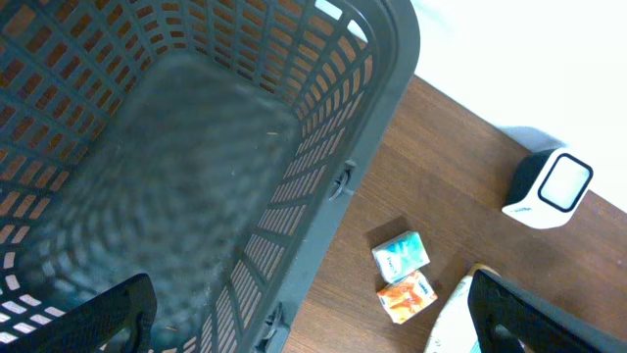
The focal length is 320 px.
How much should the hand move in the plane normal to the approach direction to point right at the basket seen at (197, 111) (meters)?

To line the gripper up with the basket seen at (197, 111) in its own frame, it should move 0.164 m to the left and 0.040 m down.

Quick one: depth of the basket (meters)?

In this image, the depth of the basket is roughly 0.442 m.

